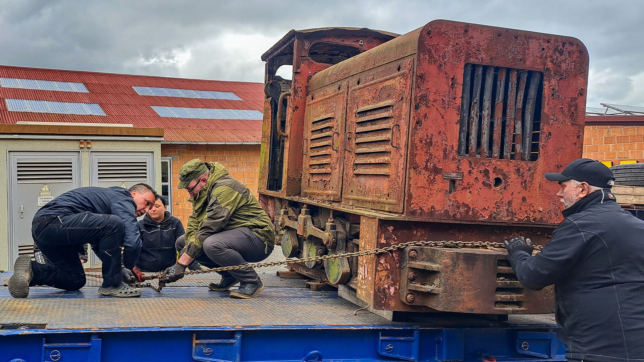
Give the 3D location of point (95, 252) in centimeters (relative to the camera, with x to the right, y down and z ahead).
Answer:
(-205, 65, 536)

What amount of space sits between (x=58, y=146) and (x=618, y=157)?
10.5 m

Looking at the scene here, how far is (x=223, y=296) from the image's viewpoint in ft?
18.4

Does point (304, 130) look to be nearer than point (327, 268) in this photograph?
No

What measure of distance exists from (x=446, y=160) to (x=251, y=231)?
2.27 m

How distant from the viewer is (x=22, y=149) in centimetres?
887

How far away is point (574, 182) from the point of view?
12.5ft

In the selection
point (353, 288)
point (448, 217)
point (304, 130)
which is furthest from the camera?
point (304, 130)

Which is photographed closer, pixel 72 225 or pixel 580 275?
pixel 580 275

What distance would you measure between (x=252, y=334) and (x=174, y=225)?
10.6 feet

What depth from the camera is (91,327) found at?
3.96m

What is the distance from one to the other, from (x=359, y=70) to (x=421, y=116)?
135 centimetres

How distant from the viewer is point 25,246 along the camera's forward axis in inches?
364

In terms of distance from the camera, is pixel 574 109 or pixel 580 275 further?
pixel 574 109

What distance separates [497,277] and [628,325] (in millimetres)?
944

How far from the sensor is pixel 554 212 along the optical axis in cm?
464

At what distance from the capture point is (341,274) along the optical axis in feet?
16.7

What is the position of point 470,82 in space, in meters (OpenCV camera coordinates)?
(1.12, -0.75, 4.51)

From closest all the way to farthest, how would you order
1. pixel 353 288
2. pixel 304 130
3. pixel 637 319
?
pixel 637 319
pixel 353 288
pixel 304 130

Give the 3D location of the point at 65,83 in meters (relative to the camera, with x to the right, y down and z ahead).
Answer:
(-7.52, -2.84, 17.39)

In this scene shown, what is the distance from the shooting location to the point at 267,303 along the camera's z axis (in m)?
5.21

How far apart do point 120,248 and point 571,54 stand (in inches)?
164

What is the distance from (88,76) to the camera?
61.7 feet
